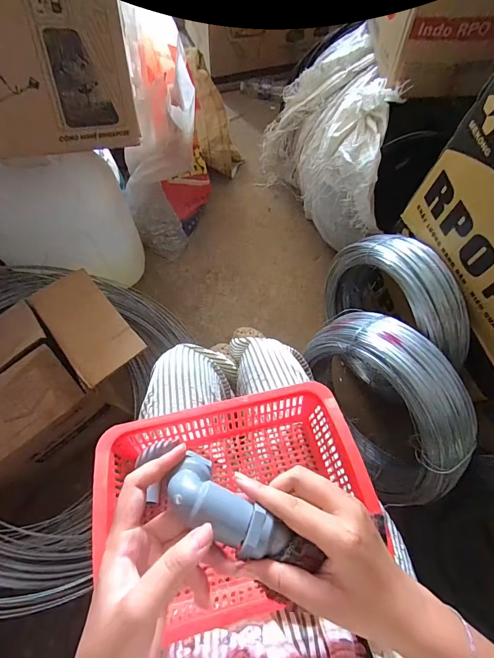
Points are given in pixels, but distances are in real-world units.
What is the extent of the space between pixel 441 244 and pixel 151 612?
79.8 centimetres

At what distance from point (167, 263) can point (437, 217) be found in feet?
2.614

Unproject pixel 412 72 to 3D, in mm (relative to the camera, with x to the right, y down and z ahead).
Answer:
(405, -629, 859)

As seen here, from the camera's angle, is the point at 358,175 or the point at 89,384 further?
the point at 358,175

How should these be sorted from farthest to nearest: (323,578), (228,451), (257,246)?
1. (257,246)
2. (228,451)
3. (323,578)

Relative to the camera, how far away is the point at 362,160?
0.900 meters

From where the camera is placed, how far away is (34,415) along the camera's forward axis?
26.14 inches

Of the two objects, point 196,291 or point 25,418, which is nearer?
point 25,418

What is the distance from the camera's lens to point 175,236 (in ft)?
3.872

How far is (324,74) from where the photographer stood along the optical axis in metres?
1.068

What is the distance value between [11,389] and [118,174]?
0.810 meters

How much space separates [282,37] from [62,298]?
4.846 ft

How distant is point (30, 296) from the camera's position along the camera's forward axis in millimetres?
744

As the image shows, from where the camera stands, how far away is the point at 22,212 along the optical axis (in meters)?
0.769

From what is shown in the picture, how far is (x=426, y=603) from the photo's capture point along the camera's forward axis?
24.6 cm

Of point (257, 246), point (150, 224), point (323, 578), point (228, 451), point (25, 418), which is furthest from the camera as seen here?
point (257, 246)

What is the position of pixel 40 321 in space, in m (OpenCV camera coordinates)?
(-0.416, -0.015, 0.705)

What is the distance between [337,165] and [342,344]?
1.743 ft

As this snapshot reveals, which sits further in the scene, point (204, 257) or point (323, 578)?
point (204, 257)

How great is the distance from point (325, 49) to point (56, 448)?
1372 millimetres

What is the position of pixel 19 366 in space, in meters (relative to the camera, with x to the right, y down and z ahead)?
(-0.438, 0.072, 0.674)

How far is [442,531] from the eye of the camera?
74.9 centimetres

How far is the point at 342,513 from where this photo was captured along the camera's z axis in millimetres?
248
